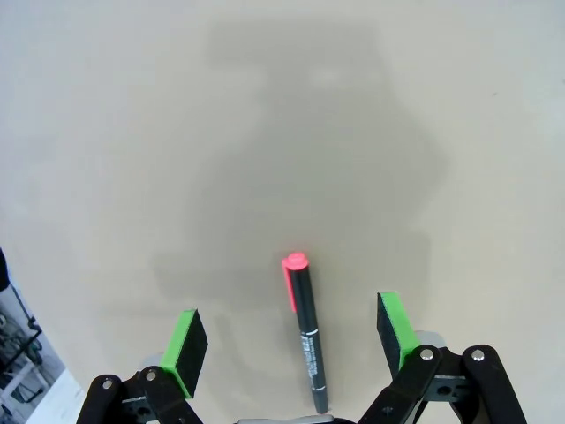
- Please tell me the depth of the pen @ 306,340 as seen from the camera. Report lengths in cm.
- Roughly 17.6 centimeters.
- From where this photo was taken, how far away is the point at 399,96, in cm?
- It's roughly 13.7 centimeters from the lens.
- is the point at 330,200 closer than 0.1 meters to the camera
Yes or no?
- no
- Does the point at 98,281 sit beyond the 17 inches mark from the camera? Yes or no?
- no
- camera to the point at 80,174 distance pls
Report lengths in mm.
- It's about 164 millimeters away.
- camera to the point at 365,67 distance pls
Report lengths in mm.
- It's roughly 134 millimeters from the lens.
